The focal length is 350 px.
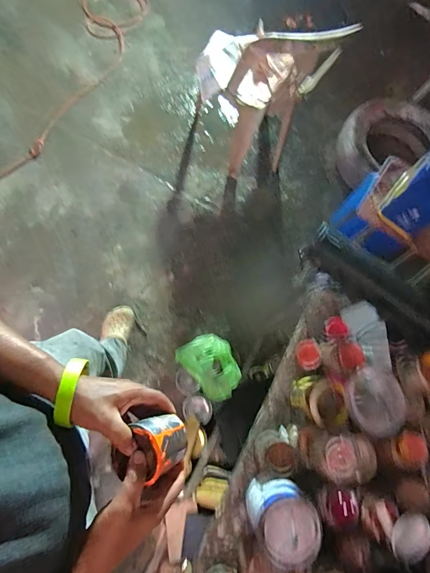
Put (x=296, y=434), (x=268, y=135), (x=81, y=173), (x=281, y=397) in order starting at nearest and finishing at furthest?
(x=296, y=434)
(x=281, y=397)
(x=81, y=173)
(x=268, y=135)

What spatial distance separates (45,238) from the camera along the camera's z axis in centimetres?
149.9

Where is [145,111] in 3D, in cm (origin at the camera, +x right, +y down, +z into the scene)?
(-36.3, -91.6, 180.5)

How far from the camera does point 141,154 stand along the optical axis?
1.724 m

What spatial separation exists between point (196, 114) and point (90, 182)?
0.656 meters

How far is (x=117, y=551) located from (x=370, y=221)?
823 mm

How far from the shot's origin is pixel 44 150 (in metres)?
1.657

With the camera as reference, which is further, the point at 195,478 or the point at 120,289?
the point at 120,289

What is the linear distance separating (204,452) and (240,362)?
0.358 m

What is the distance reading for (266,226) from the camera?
1.662 metres

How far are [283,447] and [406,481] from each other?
0.256 metres

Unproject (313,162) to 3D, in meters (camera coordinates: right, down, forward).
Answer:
(0.495, -0.620, 1.728)

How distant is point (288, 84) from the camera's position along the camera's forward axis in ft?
4.144

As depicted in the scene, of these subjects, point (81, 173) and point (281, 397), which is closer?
point (281, 397)

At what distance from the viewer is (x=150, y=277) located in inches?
59.83

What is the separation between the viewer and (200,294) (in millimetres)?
1505

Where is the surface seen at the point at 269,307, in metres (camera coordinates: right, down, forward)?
(0.225, 0.088, 1.433)

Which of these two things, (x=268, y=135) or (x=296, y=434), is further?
(x=268, y=135)

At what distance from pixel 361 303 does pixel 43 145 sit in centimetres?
162.5

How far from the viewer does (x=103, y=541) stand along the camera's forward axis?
0.376m

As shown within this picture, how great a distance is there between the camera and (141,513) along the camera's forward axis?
1.305 feet

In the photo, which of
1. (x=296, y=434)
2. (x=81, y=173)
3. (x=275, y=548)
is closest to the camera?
(x=275, y=548)

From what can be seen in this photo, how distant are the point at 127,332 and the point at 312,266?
808 millimetres
